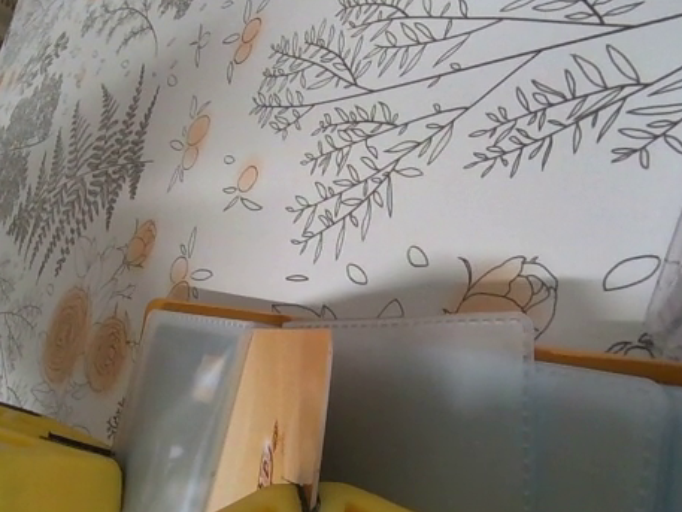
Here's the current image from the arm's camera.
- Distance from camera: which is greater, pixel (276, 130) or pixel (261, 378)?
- Pixel (276, 130).
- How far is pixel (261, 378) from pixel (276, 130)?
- 7.7 cm.
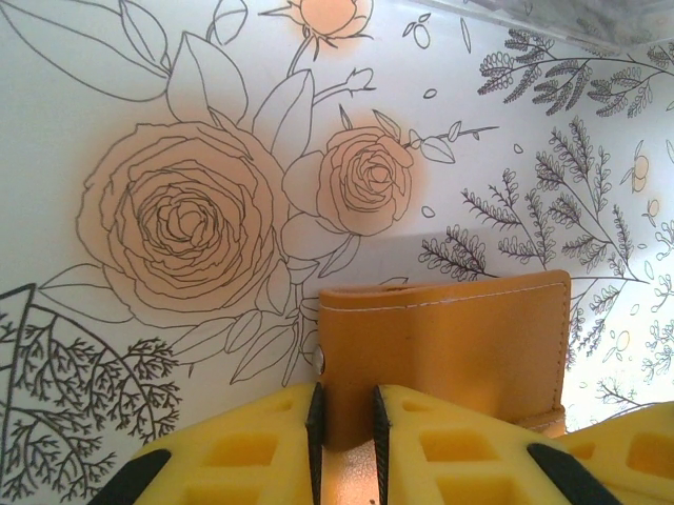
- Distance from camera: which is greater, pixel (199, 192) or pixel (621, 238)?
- Pixel (621, 238).
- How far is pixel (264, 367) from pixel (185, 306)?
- 2.3 cm.
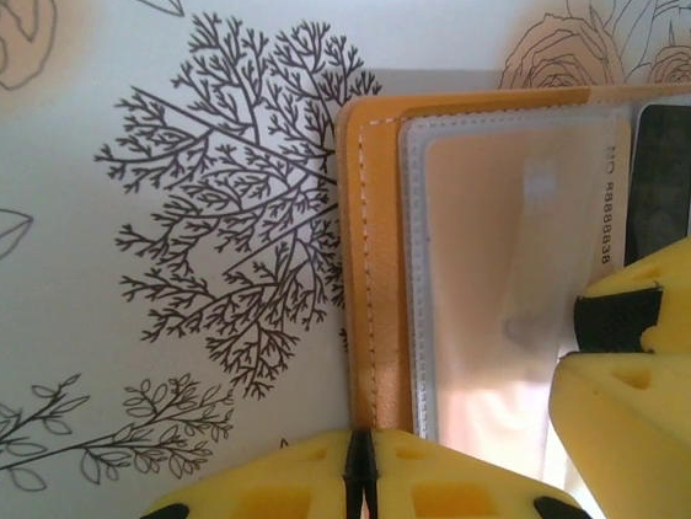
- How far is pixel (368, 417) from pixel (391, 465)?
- 1.6 cm.
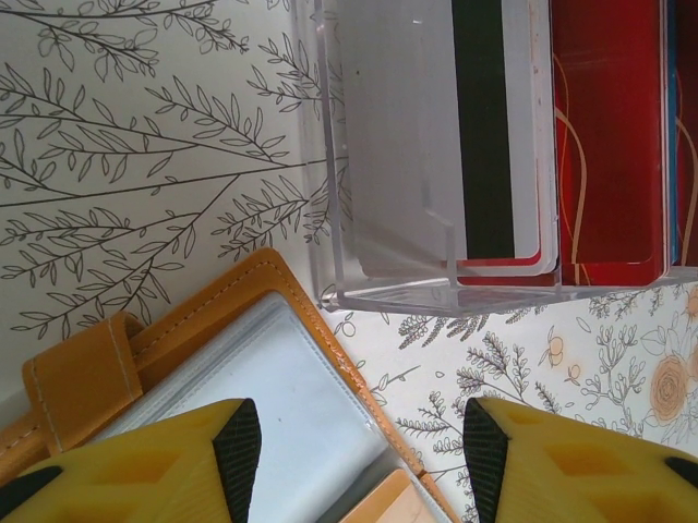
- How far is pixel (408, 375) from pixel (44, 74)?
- 14.1 cm.
